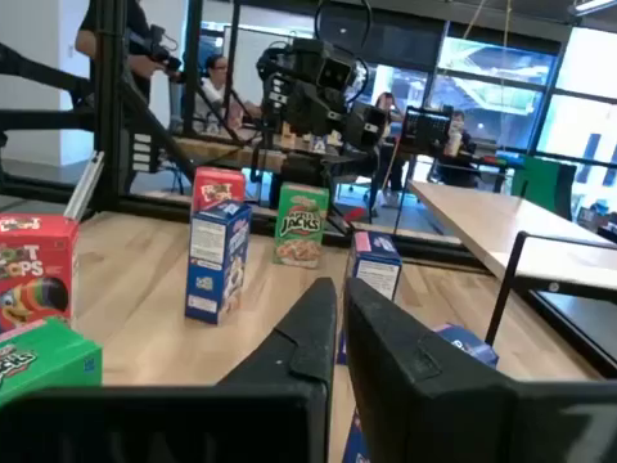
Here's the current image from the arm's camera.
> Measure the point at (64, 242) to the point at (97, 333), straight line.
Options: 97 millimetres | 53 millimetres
97 millimetres
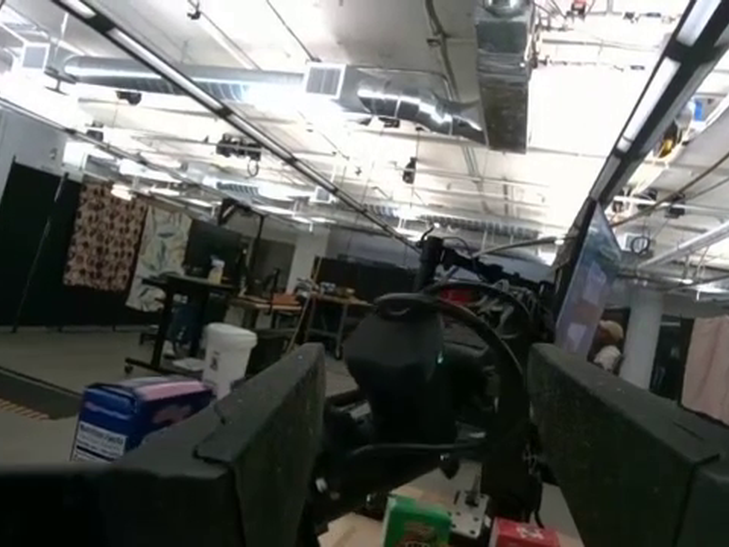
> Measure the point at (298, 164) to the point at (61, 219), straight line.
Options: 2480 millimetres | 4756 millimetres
2480 millimetres
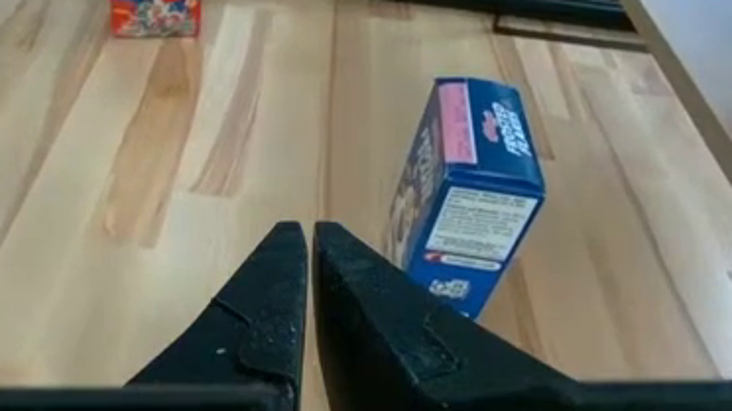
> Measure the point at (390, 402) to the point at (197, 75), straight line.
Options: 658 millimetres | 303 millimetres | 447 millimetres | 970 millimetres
447 millimetres
